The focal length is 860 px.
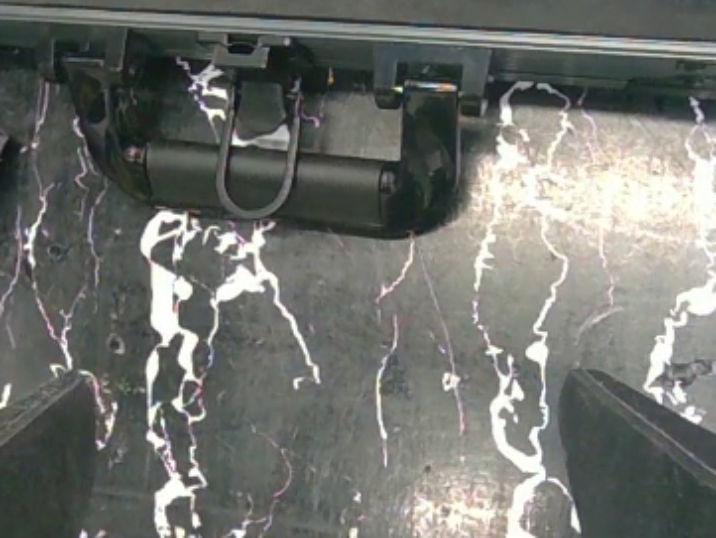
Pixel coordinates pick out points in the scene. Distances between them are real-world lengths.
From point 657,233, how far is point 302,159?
123mm

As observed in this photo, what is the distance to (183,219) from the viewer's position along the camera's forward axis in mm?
333

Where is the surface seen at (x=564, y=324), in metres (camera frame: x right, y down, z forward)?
(0.071, 0.019, 0.297)

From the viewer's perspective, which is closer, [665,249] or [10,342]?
[665,249]

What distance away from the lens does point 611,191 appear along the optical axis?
0.295 meters

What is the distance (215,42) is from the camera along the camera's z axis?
10.88 inches

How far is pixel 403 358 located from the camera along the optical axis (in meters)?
0.310

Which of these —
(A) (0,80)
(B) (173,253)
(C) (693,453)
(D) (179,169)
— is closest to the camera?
(C) (693,453)

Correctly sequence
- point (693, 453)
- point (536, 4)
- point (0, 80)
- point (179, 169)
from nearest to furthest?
point (693, 453), point (536, 4), point (179, 169), point (0, 80)

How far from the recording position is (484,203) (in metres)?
0.305

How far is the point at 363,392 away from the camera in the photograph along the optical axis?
1.027 feet

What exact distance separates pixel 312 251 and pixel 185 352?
6.4cm

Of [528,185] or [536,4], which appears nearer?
[536,4]

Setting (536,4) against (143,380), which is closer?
(536,4)

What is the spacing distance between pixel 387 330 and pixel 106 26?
142mm

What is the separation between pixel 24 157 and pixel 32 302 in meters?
0.060

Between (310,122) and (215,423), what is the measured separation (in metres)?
0.119

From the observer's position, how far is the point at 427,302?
0.309 meters

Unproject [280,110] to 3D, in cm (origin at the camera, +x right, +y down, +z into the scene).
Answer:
(-2.7, -5.4, 29.6)

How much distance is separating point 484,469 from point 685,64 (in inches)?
5.82

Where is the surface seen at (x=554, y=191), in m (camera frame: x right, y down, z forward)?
(0.068, -0.027, 0.300)

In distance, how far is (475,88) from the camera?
258 millimetres

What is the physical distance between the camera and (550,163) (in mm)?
300
